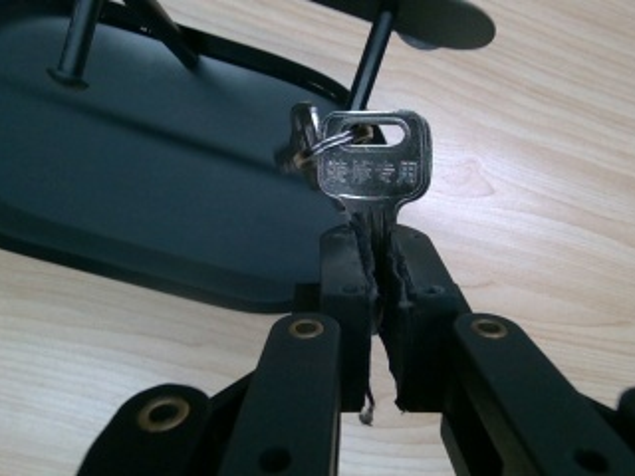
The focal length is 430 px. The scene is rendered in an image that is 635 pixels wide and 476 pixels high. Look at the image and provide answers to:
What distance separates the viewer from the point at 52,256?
0.284 m

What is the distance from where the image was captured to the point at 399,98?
287 mm

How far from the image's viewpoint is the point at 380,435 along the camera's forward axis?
0.301 metres

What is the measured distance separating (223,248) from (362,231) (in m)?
0.191

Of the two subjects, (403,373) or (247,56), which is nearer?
(403,373)

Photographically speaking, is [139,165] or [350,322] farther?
[139,165]

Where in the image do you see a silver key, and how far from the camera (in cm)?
[374,169], 10.5 cm

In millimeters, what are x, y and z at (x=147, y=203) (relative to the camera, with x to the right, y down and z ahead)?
(-109, -22, 284)

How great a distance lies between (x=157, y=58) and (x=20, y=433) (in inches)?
10.25

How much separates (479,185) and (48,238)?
0.287 m

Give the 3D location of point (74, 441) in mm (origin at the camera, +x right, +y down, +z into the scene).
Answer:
(-161, 135, 291)

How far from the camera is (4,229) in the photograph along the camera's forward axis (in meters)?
0.282

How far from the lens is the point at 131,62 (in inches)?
10.92

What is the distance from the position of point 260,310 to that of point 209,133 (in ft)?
0.396

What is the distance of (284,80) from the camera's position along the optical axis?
282mm

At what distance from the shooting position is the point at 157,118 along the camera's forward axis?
28.0 cm

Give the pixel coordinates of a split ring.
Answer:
(340,137)

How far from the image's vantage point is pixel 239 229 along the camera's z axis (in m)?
0.287
